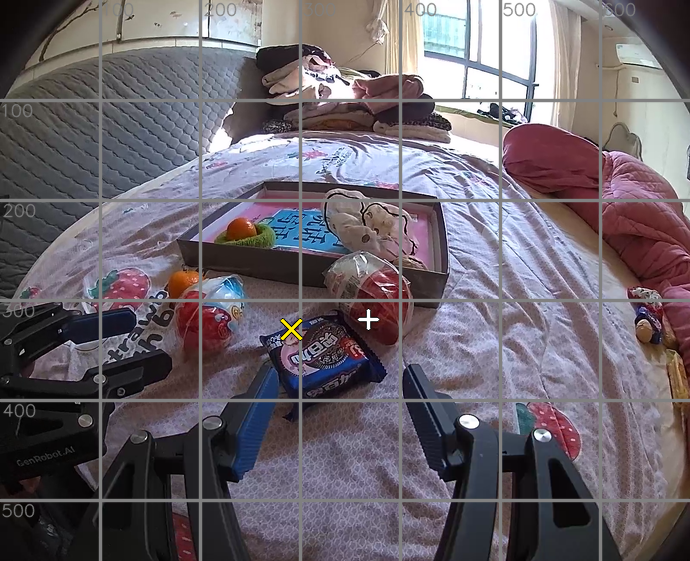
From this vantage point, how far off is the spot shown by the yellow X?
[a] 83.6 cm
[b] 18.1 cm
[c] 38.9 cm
[b] 18.1 cm
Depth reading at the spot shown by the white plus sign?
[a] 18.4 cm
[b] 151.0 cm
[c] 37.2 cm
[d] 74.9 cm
[a] 18.4 cm
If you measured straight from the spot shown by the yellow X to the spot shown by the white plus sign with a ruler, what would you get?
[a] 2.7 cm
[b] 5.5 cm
[b] 5.5 cm
